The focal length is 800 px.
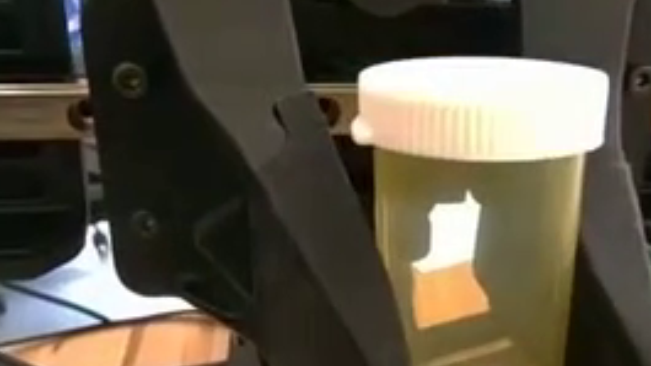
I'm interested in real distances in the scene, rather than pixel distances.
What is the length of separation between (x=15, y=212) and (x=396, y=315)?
0.085 m

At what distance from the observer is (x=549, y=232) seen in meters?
0.082

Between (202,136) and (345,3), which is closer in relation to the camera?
(202,136)

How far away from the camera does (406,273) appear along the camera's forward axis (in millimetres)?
88

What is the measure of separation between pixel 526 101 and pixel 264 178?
3.6cm

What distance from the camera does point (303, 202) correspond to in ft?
0.322

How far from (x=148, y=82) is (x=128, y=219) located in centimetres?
2.4

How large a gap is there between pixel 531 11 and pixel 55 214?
0.088 meters

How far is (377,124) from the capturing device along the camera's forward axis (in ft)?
0.278

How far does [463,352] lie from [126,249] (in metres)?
0.069

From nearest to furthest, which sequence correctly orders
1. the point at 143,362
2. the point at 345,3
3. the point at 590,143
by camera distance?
the point at 590,143 → the point at 345,3 → the point at 143,362

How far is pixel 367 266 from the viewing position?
0.300ft

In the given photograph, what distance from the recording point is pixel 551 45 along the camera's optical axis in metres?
0.119

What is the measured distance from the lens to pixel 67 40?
0.134m

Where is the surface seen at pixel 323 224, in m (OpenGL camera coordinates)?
(0.000, -0.005, -0.096)

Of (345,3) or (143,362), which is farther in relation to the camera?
(143,362)

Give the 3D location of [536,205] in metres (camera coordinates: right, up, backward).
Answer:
(0.022, -0.002, -0.081)

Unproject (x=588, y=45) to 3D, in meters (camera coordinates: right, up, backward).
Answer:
(0.040, 0.021, -0.121)

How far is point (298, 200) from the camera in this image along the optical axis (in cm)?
9.9

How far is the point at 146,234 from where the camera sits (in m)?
0.134

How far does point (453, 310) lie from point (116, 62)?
0.066 m

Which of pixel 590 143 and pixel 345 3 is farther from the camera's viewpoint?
pixel 345 3

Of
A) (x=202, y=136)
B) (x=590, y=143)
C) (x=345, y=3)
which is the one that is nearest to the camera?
(x=590, y=143)
